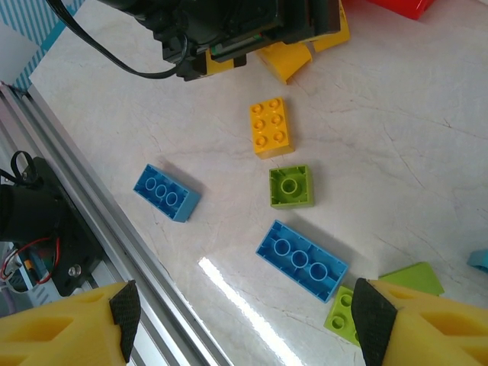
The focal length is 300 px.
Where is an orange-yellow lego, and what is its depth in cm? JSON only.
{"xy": [269, 127], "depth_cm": 26.4}
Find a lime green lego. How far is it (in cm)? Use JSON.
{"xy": [291, 186], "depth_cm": 24.7}
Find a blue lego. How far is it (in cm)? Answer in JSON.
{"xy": [301, 259], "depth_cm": 22.7}
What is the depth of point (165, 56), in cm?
21.9
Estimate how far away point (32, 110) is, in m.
0.480
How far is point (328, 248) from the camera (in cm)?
23.8
